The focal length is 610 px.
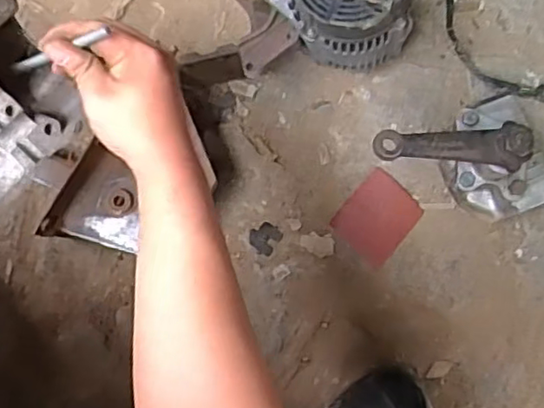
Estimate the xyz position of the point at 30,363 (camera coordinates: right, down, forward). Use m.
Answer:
(-0.283, 0.187, 0.731)

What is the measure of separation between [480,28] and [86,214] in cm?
54.5

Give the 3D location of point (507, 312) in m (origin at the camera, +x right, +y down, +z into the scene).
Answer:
(0.303, 0.139, 0.768)

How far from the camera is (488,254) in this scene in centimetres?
77.4

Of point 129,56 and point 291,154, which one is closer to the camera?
point 129,56

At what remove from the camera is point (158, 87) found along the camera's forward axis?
1.516 feet

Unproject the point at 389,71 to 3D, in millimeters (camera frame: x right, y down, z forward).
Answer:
(152, -170, 772)

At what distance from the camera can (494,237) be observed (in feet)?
2.540

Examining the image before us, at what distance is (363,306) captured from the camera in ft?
2.477

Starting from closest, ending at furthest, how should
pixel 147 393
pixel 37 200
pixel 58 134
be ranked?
pixel 147 393 → pixel 58 134 → pixel 37 200

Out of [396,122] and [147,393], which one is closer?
[147,393]

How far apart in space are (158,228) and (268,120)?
0.344 m

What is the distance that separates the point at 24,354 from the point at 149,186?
383 millimetres

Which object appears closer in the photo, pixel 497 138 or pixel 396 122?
pixel 497 138

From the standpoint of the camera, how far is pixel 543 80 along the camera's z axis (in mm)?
779

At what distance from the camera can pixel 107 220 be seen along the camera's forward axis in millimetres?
677

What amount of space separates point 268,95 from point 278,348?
0.315m

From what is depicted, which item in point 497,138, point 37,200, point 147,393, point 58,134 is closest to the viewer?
point 147,393

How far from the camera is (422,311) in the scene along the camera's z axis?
30.07 inches

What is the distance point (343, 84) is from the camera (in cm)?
78.0

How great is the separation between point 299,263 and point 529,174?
29.0 centimetres

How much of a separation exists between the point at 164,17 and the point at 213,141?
0.168 m

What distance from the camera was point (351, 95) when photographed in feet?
2.544
